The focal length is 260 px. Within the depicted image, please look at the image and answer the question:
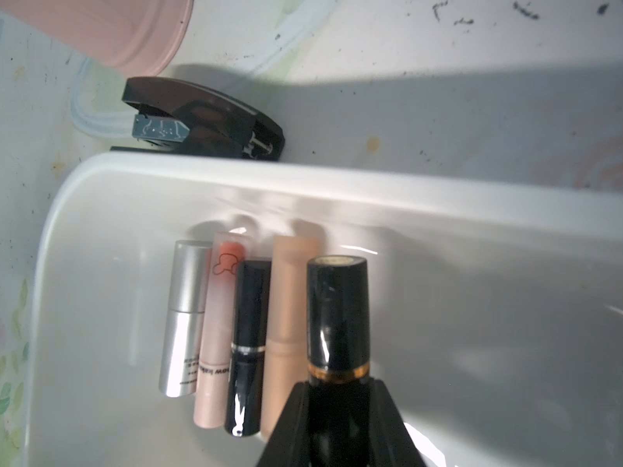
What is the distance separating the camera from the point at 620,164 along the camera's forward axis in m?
0.077

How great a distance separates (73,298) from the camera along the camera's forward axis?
4.80 inches

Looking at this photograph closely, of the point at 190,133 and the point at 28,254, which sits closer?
the point at 190,133

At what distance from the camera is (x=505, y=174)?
92 millimetres

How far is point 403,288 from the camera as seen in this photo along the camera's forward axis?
0.108 metres

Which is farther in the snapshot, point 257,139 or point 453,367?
point 257,139

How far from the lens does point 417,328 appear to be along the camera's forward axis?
0.104 meters

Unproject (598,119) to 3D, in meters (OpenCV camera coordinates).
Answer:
(0.096, -0.036, 0.081)

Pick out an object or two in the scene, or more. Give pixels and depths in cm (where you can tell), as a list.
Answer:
- black tube (249,343): 11.4 cm
- pale pink tube (217,323): 13.1 cm
- black lipstick (337,315)
- silver tube (185,315): 14.1 cm
- beige tube (287,323): 10.3 cm

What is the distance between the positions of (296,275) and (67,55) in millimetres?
314

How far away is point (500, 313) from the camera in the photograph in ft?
0.297

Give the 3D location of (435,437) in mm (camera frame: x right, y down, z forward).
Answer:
(50, 76, 99)

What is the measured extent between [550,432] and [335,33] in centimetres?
17.6

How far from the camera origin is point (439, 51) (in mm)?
106

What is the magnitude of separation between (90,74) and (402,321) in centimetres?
30.7

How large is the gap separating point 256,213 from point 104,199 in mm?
60

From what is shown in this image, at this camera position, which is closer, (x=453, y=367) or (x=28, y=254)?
(x=453, y=367)

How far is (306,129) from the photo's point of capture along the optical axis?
13.5 centimetres
